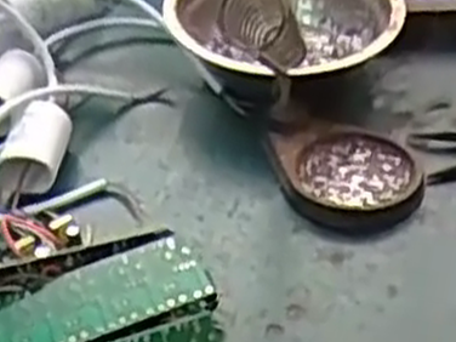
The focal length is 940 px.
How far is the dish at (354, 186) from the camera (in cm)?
46.4
